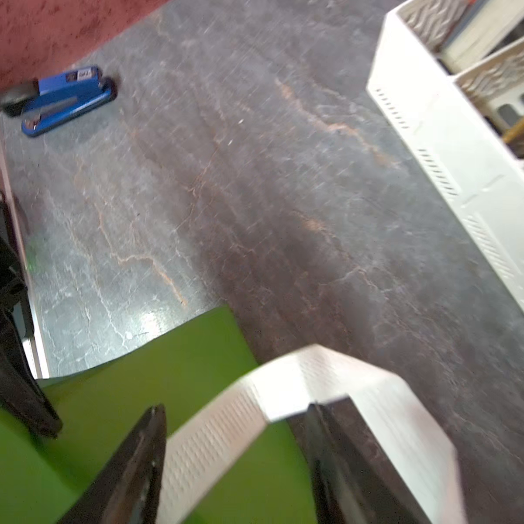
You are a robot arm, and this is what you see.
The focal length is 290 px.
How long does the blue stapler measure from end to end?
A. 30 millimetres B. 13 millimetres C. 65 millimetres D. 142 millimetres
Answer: D.
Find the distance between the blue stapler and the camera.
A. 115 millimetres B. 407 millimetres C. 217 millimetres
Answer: B.
